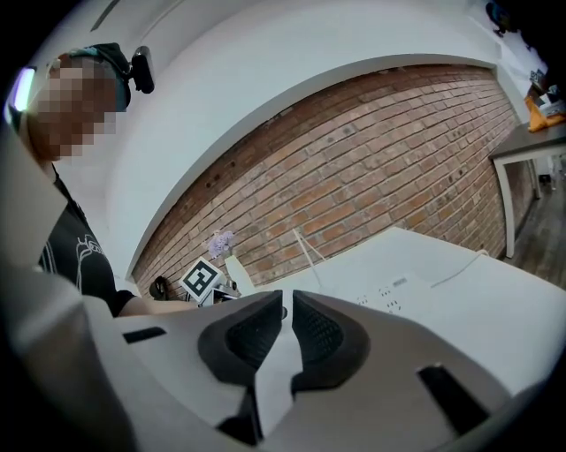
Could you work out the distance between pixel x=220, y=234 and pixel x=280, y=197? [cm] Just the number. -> 31.3
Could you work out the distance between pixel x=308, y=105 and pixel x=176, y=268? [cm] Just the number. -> 139.2
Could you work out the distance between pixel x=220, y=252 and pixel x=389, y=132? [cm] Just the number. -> 89.9
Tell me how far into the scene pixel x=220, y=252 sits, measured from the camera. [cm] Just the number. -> 51.4
